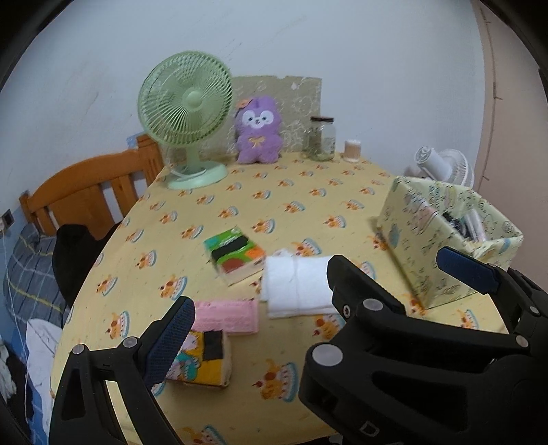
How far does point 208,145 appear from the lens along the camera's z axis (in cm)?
63.2

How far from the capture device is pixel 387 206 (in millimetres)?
269

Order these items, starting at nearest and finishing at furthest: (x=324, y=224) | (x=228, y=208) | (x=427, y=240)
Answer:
1. (x=427, y=240)
2. (x=324, y=224)
3. (x=228, y=208)

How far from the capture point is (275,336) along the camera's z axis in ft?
0.605

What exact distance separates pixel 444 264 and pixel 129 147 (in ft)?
2.774

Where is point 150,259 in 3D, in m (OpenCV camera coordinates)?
(-0.186, 0.030, 0.271)

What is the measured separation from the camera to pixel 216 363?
5.43 inches

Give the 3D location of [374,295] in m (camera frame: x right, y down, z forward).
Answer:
(0.037, 0.021, 0.072)

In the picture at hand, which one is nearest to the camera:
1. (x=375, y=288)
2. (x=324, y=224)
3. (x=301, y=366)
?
(x=375, y=288)

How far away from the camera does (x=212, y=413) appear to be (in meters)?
0.121

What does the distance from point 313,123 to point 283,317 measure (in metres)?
0.564

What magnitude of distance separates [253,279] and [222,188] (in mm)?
287

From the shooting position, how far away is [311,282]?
0.689 feet

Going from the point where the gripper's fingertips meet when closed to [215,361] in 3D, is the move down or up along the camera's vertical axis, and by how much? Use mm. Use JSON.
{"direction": "down", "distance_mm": 60}

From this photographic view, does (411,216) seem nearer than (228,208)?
Yes

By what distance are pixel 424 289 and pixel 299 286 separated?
0.142 metres

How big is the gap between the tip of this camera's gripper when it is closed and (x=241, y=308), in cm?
8.8

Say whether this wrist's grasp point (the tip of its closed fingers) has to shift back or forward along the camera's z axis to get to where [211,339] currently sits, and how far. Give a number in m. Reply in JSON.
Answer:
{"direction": "forward", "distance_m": 0.024}

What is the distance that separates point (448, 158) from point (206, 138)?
2.980ft

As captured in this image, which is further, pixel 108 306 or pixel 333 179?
pixel 333 179

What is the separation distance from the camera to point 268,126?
545 mm

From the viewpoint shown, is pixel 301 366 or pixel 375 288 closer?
pixel 375 288

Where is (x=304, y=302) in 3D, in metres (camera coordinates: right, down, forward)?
(0.027, 0.061, 0.197)

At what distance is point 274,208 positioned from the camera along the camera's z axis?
0.376 metres

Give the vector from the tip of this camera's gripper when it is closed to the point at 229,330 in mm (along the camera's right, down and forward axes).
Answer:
(-44, 50, 51)

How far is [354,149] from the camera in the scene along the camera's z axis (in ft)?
1.953

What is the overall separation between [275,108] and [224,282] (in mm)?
555
